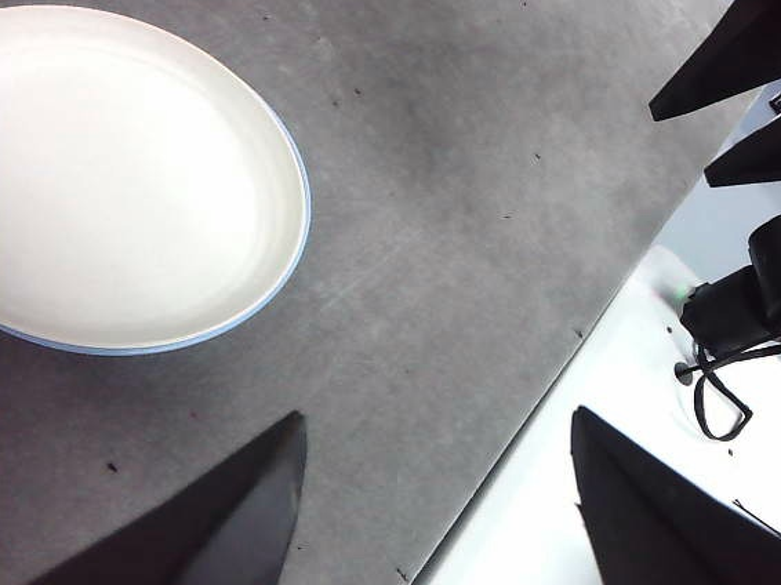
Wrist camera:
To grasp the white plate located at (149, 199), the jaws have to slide left.
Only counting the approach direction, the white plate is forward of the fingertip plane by 8.5 in.
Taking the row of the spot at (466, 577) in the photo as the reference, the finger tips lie above it.
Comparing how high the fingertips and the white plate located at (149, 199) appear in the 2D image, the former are lower.
